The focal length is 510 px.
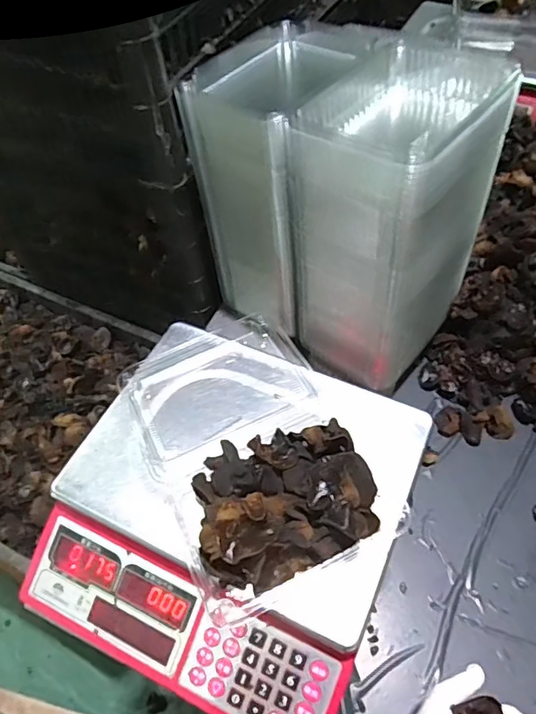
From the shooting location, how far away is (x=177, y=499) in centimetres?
45.3

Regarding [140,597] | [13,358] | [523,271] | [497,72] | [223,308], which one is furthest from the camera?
[497,72]

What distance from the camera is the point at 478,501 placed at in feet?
1.803

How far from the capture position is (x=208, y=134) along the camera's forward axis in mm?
501

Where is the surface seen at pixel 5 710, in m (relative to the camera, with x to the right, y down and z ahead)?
(-0.513, 0.693, 1.003)

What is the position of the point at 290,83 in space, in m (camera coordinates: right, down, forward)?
(0.025, -0.307, 0.575)

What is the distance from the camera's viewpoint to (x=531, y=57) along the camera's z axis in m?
0.871

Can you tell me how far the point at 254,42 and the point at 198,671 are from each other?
613 millimetres

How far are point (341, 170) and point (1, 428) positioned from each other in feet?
1.981

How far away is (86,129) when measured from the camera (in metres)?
0.565

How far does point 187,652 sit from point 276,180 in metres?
0.426

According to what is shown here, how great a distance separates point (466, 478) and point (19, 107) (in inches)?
25.58

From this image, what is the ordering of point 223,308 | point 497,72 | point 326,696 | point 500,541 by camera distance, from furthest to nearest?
1. point 497,72
2. point 223,308
3. point 500,541
4. point 326,696

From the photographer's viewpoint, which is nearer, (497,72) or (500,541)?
(500,541)

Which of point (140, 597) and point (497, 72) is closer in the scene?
point (140, 597)

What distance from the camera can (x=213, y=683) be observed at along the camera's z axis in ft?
1.394

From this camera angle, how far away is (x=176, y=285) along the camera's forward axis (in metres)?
0.716

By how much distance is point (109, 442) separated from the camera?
486mm

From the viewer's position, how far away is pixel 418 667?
46.2 cm

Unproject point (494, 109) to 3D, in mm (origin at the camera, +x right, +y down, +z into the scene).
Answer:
(181, -198, 410)

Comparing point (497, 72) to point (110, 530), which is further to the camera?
point (497, 72)

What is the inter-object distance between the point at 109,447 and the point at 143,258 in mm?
312

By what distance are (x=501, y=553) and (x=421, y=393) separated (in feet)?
0.643
